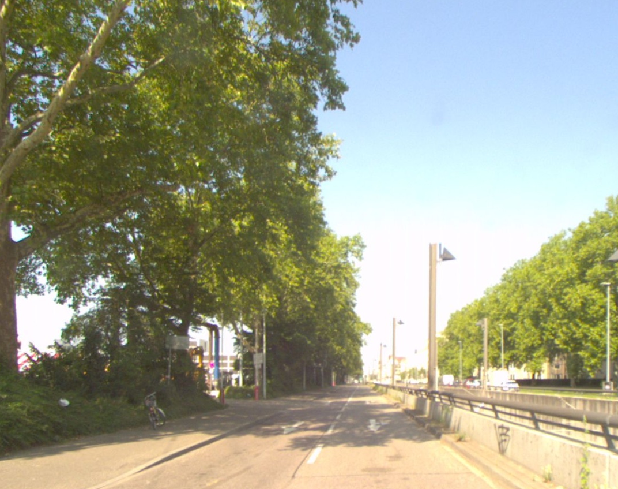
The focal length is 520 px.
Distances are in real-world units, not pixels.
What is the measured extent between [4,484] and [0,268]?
6.01 meters

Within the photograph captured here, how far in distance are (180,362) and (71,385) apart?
7.00 m

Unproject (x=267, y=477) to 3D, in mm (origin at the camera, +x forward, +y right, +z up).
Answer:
(8890, -760, -4123)

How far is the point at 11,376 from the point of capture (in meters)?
12.1

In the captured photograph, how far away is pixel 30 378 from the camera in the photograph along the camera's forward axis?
50.8 feet

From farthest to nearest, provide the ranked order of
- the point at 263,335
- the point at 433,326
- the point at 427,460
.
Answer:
the point at 263,335
the point at 433,326
the point at 427,460

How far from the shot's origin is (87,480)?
8868 mm

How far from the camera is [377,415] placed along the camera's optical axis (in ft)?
74.2

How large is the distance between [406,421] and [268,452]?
8762 millimetres

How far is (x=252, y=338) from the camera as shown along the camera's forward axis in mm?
45537

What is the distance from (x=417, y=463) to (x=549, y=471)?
3862 mm

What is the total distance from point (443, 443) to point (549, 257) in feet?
178

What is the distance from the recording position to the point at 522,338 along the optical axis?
62.9m

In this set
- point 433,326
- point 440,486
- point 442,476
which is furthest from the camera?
point 433,326

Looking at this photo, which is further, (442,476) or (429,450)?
(429,450)

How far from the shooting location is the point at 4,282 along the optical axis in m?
13.1

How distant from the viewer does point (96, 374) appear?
16617 millimetres

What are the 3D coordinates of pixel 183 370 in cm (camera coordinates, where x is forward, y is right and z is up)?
(2264, -533, -539)

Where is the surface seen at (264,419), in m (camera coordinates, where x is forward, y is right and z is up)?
(20.94, -1.79, -7.08)

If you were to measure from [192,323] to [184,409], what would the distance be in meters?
4.08

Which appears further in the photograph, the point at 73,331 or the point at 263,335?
the point at 263,335

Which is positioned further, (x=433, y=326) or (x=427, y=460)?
(x=433, y=326)

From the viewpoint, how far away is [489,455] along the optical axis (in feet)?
30.1
